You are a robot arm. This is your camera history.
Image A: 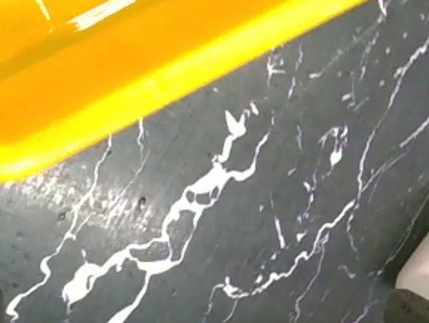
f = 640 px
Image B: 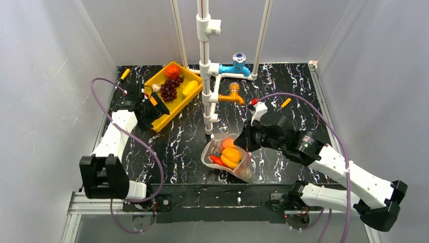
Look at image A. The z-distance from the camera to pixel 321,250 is 32.3 centimeters.
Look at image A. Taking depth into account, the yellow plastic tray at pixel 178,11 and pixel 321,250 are 15.3 centimeters apart.
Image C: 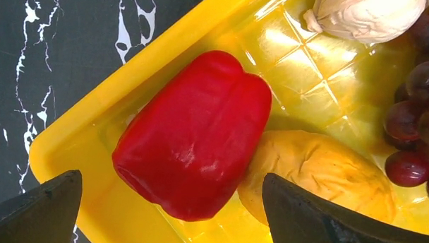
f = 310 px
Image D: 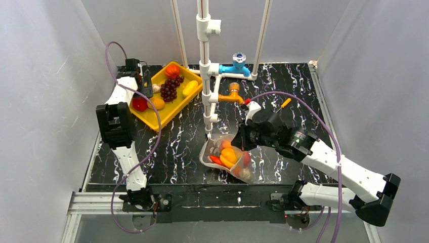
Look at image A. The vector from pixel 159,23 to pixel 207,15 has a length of 1.8 centimeters.
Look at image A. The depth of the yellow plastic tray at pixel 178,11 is 22.3 centimeters.
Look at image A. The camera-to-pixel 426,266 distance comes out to 32.8 centimeters.
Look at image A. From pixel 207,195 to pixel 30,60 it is 9.8 centimeters.
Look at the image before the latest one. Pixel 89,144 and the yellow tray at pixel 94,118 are 4.6 centimeters apart.
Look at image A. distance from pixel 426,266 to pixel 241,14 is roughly 18.9 centimeters
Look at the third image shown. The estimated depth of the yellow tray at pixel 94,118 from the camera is 15.1 centimeters.
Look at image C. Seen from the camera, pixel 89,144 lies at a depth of 18.9 centimeters.
